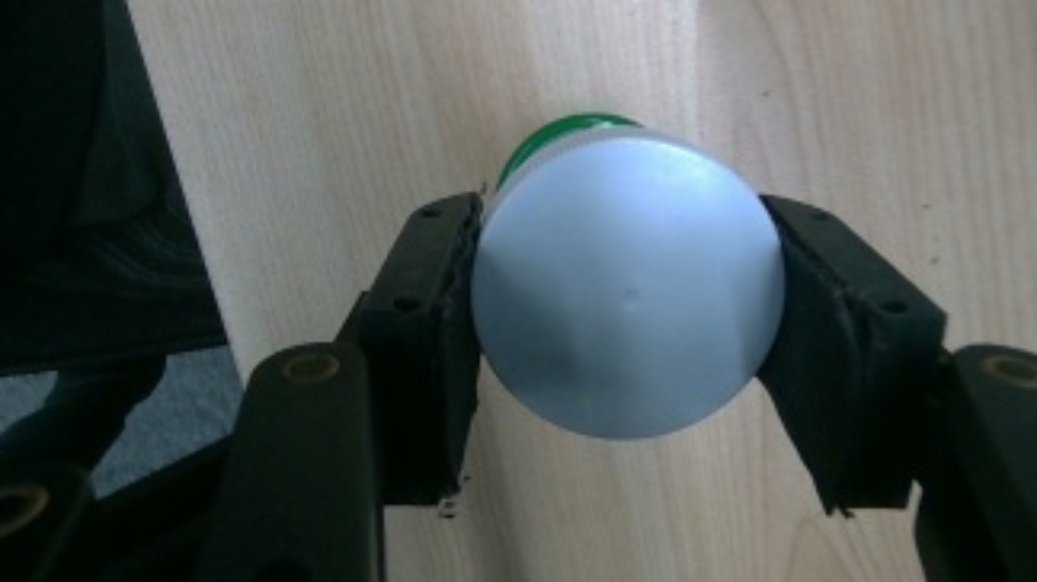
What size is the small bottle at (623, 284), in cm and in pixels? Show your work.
Real span ≈ 4.0 cm
Edges: (484, 226), (770, 346)
Span in the image = √((770 - 484)² + (346 - 226)²) = 310 px
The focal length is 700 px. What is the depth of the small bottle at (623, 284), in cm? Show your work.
Depth = focal length × real span / span in the image = 700 × 4.0 / 310 = 9.0 cm
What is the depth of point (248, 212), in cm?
16.7
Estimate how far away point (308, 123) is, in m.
0.16
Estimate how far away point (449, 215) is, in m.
0.10
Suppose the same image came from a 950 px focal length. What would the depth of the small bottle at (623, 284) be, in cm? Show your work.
Depth = focal length × real span / span in the image = 950 × 4.0 / 310 = 12.3 cm
